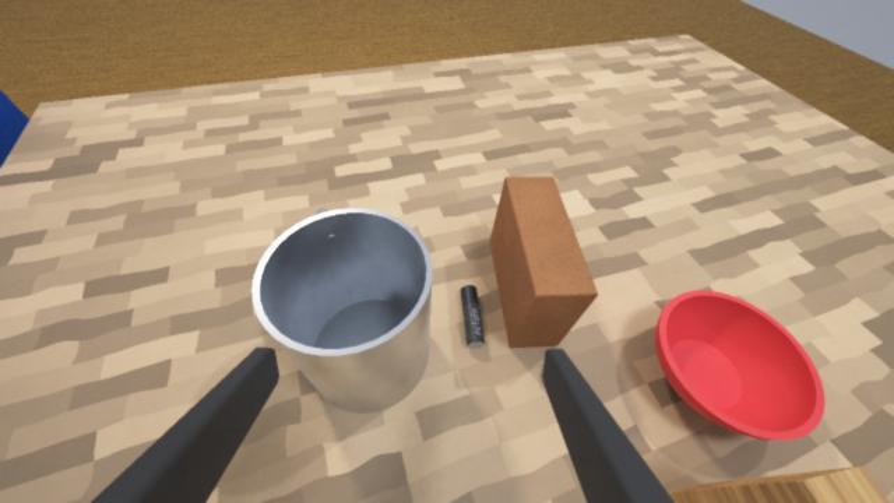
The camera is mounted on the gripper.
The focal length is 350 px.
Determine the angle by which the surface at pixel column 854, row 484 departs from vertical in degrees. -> 90°
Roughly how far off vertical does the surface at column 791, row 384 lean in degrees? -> 27°
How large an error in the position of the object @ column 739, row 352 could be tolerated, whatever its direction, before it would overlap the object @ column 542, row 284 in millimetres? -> 60 mm
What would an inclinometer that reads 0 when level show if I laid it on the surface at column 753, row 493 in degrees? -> 90°
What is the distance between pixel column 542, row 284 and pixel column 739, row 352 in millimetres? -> 188 mm
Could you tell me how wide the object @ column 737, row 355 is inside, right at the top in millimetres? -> 95 mm
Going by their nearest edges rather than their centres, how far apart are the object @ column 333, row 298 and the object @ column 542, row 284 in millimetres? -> 63 mm
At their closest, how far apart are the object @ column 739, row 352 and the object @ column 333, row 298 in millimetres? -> 160 mm
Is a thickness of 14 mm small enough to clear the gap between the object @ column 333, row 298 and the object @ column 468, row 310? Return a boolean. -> true
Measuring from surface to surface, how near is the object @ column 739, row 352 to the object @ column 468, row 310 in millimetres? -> 122 mm
